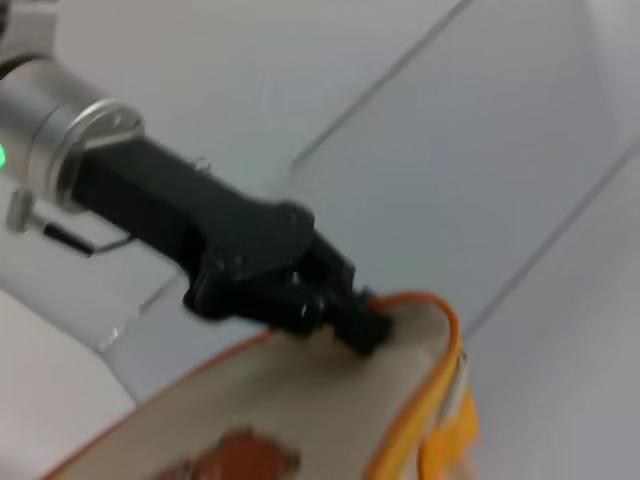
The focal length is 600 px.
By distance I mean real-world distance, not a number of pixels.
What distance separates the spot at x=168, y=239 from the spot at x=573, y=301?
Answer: 21.6 in
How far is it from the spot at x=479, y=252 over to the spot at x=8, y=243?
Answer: 22.8 in
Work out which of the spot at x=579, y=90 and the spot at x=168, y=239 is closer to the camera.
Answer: the spot at x=168, y=239
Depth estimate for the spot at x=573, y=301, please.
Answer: 25.9 in
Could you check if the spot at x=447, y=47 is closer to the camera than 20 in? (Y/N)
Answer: N
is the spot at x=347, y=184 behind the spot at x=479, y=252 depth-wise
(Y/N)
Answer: Y
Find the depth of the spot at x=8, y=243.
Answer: 29.7 in
